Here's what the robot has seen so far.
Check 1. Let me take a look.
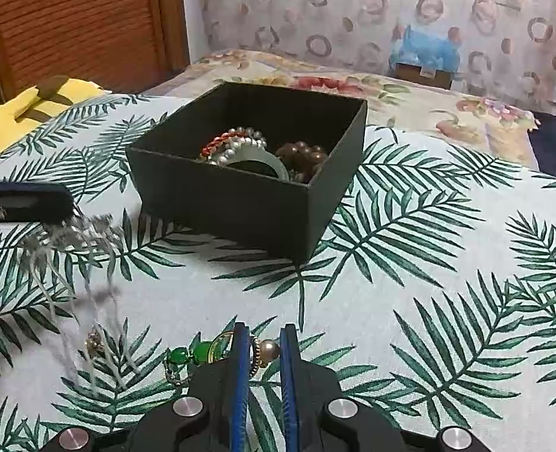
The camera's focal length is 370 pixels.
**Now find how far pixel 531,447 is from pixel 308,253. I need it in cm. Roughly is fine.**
~17 cm

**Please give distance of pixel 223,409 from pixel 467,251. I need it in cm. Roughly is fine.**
~20 cm

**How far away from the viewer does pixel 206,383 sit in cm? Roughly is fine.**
~9 cm

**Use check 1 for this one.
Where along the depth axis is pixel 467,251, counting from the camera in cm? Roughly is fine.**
~22 cm

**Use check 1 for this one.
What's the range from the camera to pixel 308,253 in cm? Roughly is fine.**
~21 cm

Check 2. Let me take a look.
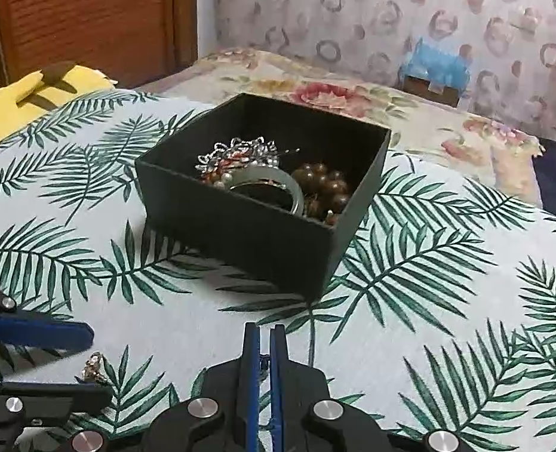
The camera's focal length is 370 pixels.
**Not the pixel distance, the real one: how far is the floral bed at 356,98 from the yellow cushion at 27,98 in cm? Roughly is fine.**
~101 cm

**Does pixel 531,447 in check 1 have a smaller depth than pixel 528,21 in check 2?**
yep

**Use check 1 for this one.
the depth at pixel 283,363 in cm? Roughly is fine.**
~10 cm

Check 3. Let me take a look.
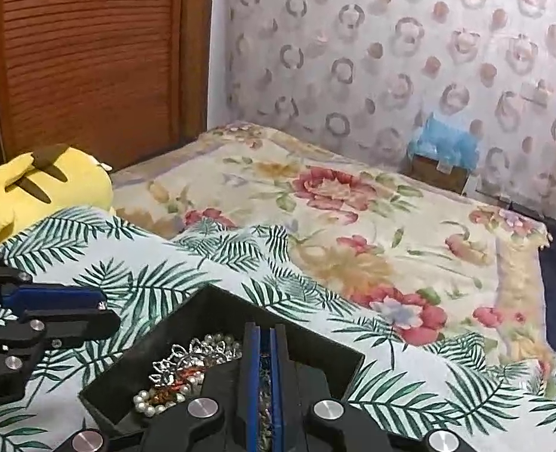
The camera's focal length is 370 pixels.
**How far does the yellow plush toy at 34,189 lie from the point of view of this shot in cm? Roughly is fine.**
~63 cm

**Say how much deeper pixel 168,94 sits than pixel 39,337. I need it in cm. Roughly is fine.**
~116 cm

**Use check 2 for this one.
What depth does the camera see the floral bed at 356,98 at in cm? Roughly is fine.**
~121 cm

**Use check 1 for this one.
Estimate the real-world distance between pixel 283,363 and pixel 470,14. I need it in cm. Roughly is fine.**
~214 cm

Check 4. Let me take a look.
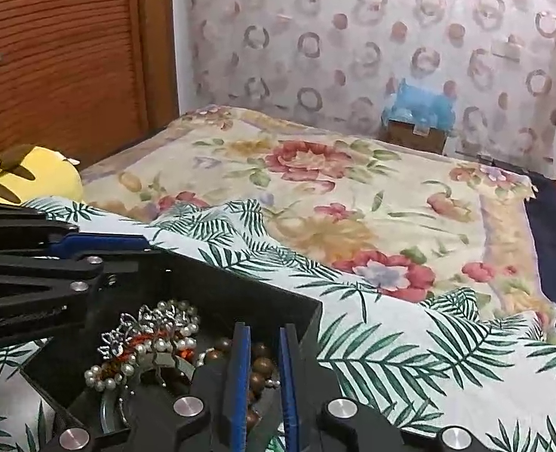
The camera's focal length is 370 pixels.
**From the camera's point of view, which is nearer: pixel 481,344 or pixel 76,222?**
pixel 481,344

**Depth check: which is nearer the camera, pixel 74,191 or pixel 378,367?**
pixel 378,367

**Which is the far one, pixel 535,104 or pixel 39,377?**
pixel 535,104

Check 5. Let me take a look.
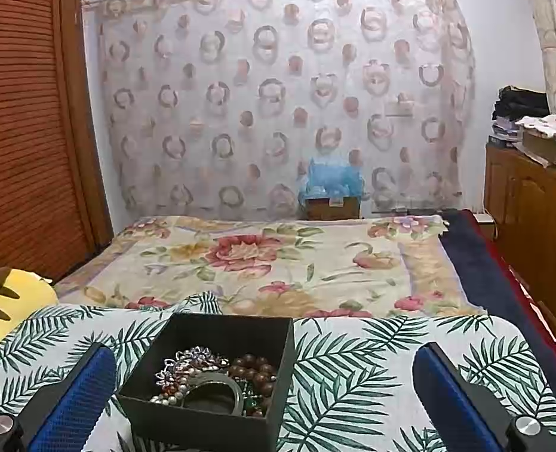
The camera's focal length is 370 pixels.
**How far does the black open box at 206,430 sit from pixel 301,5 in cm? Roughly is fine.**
~218 cm

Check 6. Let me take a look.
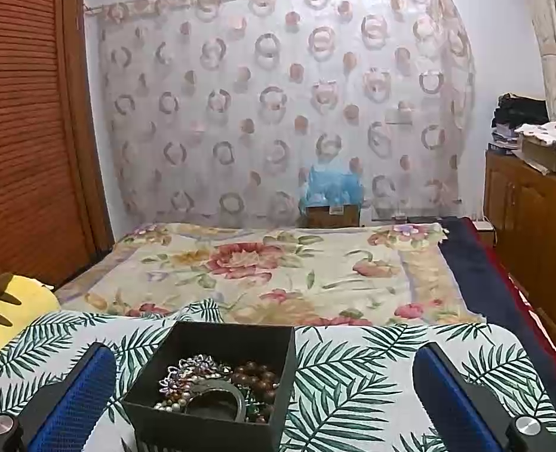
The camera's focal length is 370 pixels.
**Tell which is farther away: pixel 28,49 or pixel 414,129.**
pixel 414,129

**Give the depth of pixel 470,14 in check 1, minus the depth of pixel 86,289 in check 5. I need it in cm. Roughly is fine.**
55 cm

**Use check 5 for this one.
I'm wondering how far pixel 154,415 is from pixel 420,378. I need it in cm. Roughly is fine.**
~23 cm

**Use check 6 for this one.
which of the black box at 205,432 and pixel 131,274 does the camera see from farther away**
pixel 131,274

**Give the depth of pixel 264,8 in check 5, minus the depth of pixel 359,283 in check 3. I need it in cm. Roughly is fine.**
111 cm

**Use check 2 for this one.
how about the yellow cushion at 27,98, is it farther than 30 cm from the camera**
yep

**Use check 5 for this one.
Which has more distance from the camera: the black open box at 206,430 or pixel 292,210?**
pixel 292,210

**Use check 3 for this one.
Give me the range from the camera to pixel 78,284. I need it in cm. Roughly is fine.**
~33 cm

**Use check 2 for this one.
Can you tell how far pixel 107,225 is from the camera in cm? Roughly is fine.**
~25 cm

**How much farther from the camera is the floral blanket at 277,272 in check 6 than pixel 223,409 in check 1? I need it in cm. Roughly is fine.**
115 cm

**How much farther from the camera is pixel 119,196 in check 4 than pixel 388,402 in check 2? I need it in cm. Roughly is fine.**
71 cm

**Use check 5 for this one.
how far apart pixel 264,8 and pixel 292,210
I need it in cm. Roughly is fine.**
~126 cm

